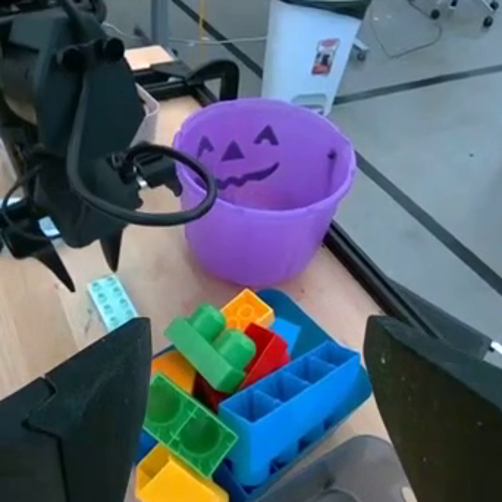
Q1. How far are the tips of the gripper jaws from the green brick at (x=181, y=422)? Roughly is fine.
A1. 8 inches

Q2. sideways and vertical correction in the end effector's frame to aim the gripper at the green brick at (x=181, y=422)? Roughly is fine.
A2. left by 1 inch and down by 6 inches

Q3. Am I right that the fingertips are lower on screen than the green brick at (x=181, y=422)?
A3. no

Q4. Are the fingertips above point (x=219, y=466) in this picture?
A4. yes

